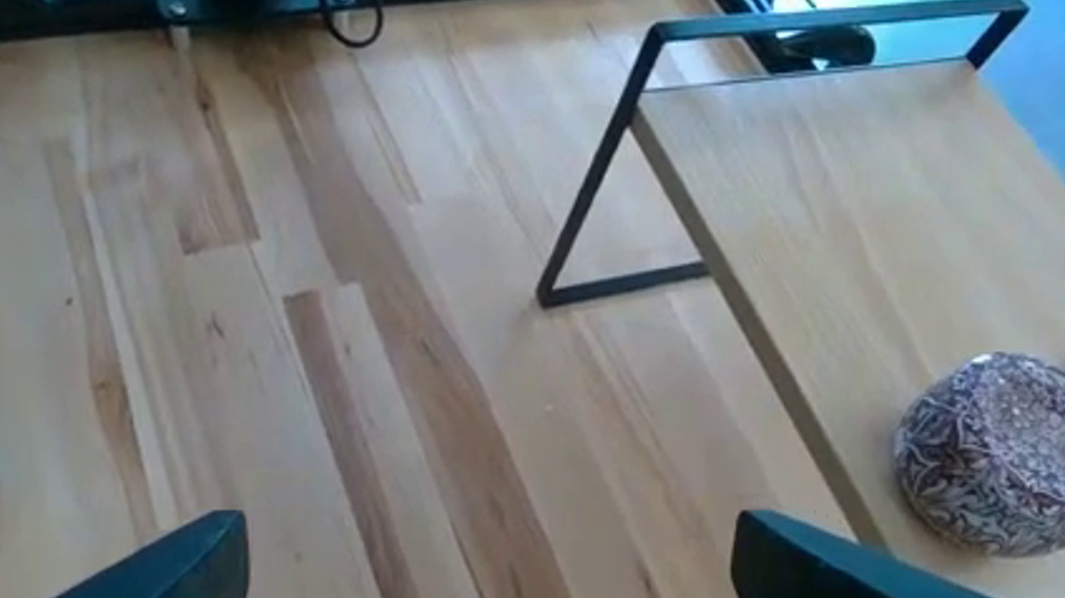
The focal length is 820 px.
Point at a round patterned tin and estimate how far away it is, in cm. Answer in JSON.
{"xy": [1013, 458], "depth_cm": 24.2}
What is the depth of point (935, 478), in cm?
25.6
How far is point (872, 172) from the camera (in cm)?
35.1
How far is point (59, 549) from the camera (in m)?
0.36
